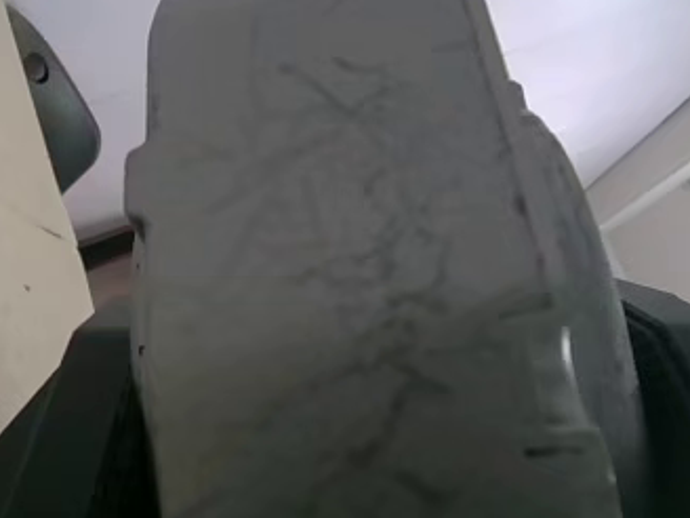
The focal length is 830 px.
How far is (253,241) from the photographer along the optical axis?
7.0 cm

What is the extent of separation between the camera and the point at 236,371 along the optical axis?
0.214ft

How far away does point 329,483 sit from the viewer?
6.2 centimetres

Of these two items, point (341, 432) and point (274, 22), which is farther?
point (274, 22)

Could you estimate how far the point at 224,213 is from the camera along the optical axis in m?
0.072

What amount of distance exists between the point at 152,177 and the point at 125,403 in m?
0.020

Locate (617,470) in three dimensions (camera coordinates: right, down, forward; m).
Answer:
(0.022, 0.017, 0.068)

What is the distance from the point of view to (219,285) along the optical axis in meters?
0.068

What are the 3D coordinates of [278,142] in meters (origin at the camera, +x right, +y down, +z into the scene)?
(-0.006, -0.011, 0.076)

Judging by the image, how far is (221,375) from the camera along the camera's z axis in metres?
0.065

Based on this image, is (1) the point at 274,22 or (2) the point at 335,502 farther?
(1) the point at 274,22

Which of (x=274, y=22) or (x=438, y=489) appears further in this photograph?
(x=274, y=22)

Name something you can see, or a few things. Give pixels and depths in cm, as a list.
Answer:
- housing (360, 354): 6.5 cm

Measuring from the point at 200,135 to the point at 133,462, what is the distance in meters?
0.030

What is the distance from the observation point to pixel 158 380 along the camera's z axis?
2.59 inches

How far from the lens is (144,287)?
0.069 metres

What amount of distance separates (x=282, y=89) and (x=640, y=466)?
46 millimetres
